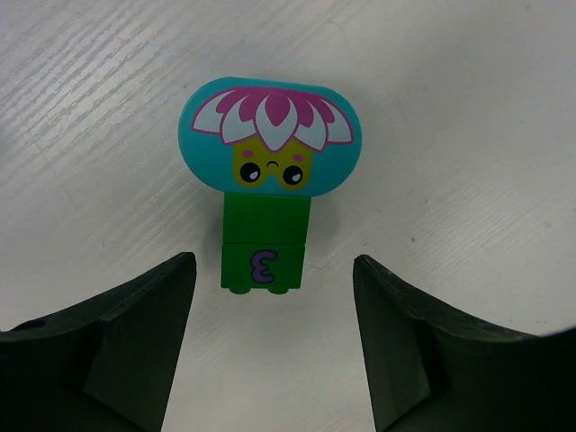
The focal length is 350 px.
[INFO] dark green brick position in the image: (265,248)
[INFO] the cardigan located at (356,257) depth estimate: Not in view
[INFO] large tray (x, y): Not in the image
